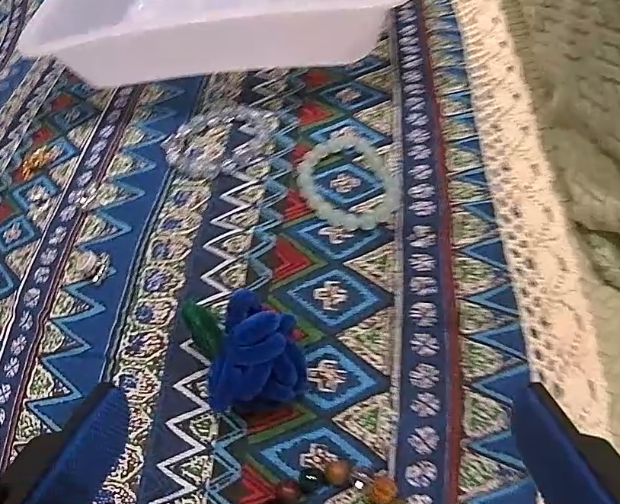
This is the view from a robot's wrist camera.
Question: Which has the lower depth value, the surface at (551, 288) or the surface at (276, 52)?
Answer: surface at (551, 288)

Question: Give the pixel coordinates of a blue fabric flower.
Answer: (260, 352)

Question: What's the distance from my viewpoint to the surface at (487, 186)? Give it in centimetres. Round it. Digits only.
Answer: 24

